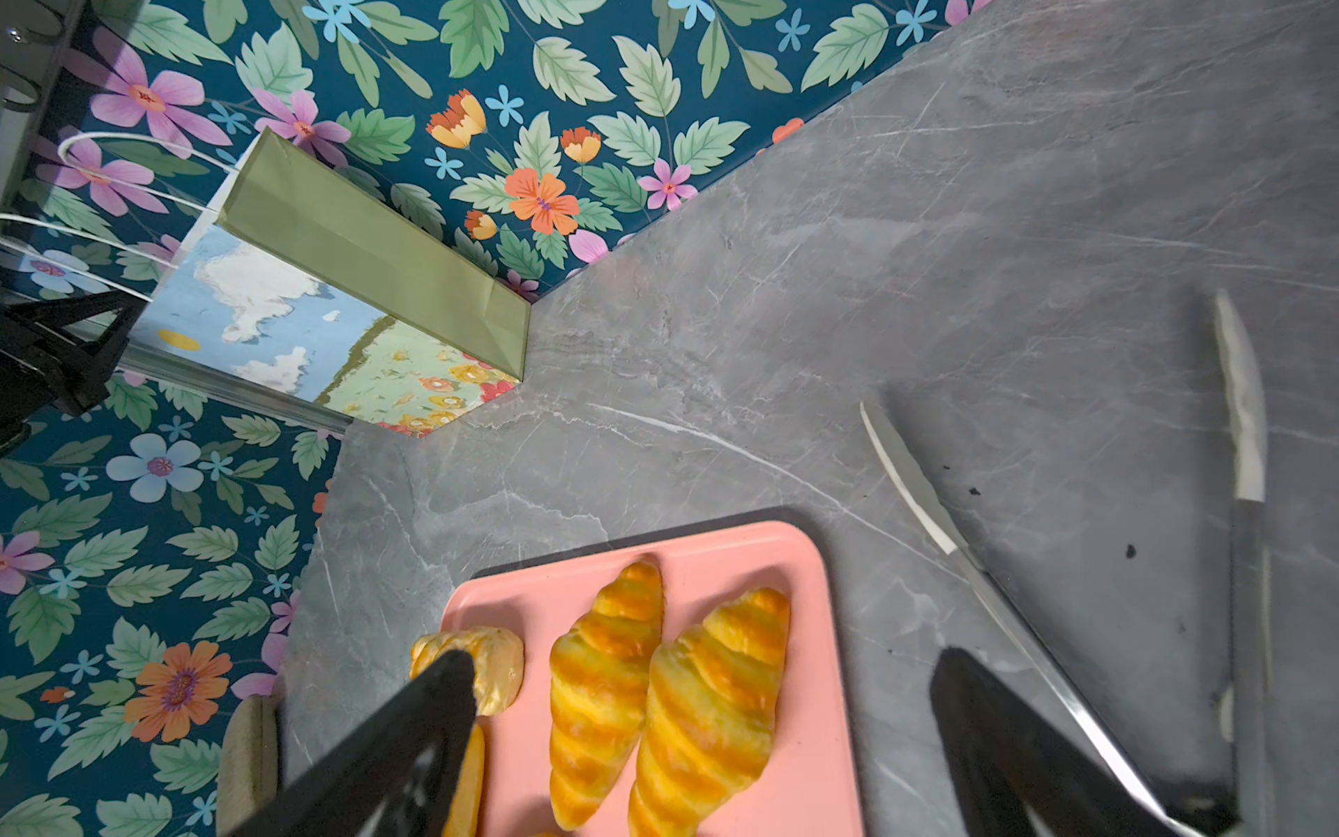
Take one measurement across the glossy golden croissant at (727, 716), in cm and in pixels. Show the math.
Real size: about 6.9 cm
Edges: (647, 704), (775, 724)
Size in the image = sqrt((775 - 647)^2 + (724 - 704)^2) = 130 px
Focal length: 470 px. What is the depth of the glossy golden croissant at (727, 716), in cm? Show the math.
Depth = focal length * real size / size in the image = 470 * 6.9 / 130 = 24.9 cm
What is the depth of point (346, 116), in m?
0.430
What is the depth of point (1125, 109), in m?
0.283
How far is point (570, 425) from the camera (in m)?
0.465
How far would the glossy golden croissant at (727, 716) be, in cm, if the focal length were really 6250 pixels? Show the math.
Depth = focal length * real size / size in the image = 6250 * 6.9 / 130 = 331.7 cm
